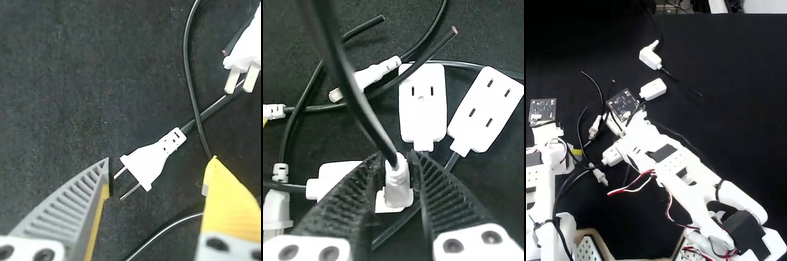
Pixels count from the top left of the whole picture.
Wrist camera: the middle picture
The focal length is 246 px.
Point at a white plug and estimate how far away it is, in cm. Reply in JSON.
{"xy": [395, 189], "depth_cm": 12.3}
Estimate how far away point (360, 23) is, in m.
0.183
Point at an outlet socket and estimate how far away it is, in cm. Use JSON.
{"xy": [422, 106], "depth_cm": 15.1}
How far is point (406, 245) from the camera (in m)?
0.152
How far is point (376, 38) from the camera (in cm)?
18.1
